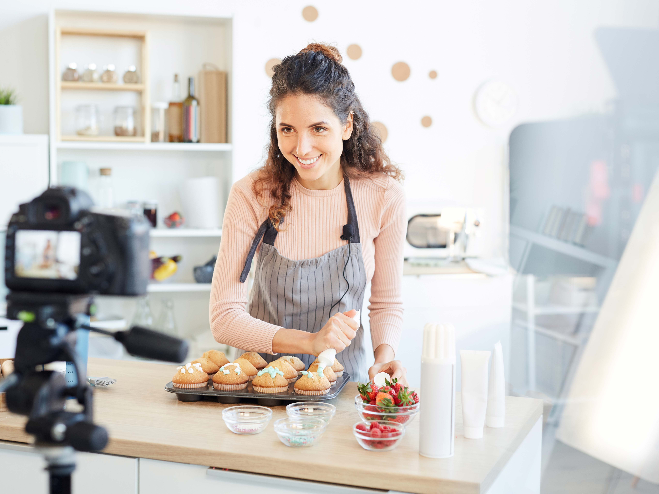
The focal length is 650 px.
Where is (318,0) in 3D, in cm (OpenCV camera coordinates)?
(-6, -131, 345)

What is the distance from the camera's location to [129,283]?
2.26ft

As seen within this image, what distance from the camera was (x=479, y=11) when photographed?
143 inches

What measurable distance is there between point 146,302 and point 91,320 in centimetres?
31

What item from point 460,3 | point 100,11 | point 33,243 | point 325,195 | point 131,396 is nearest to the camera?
point 33,243

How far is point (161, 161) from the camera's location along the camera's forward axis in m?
3.31

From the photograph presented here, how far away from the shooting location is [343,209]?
177cm

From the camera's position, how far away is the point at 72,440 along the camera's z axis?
653mm

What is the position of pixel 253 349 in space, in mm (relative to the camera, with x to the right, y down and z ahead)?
(-185, 251, 1587)

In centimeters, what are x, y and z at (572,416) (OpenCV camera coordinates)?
(134, 94, 357)

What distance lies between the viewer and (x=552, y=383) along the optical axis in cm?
371

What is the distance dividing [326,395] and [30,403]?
0.76m

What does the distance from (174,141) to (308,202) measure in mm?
1630

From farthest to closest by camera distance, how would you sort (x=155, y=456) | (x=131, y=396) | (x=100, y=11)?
(x=100, y=11), (x=131, y=396), (x=155, y=456)

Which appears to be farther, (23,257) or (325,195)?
(325,195)

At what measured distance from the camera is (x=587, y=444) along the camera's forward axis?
3397mm

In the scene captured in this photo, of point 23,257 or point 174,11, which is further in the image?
point 174,11

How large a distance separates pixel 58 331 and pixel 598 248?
3.50 m

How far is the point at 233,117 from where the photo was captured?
3.13 m

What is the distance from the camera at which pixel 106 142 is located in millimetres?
3053

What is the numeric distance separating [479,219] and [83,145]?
1987 millimetres

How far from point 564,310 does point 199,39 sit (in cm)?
254

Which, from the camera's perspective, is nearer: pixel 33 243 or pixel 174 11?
pixel 33 243
